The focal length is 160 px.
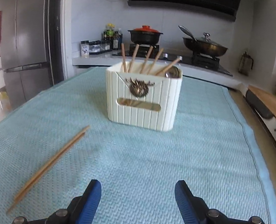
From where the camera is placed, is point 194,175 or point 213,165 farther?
point 213,165

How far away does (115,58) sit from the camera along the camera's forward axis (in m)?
0.861

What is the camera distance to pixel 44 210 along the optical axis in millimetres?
158

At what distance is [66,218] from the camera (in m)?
0.060

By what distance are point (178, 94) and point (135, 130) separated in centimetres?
12.3

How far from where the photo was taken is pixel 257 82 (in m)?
0.845

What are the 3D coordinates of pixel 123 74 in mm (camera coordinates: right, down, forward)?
(-29, -76, 306)

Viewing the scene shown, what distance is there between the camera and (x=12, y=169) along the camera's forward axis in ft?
0.705

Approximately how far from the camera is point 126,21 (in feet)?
4.117

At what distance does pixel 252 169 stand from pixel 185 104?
29.6 cm

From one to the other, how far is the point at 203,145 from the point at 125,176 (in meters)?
0.191

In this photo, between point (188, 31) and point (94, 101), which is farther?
point (188, 31)

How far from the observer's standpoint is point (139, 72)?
412mm

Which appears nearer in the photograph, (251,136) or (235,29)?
(251,136)

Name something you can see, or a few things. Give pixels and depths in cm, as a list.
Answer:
- holder [143,98]: 31.9 cm

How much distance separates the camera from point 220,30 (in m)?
1.053

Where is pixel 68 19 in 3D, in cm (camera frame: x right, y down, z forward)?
(-42.3, -60.4, 77.4)

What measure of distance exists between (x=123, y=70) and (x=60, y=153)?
25.7 centimetres
